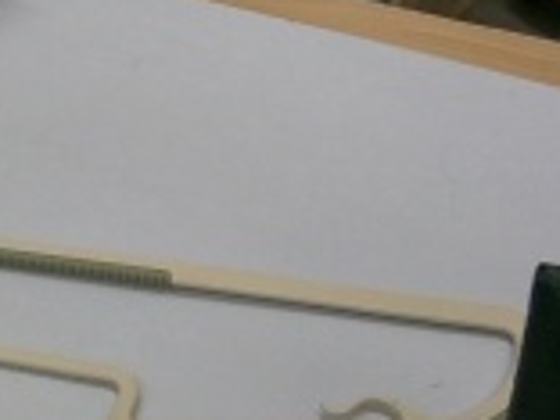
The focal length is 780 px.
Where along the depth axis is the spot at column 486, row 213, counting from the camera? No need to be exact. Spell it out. thirty-five centimetres
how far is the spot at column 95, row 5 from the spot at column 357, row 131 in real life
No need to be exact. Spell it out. twenty-two centimetres
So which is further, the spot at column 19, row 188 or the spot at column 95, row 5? the spot at column 95, row 5
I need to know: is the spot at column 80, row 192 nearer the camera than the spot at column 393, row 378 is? no
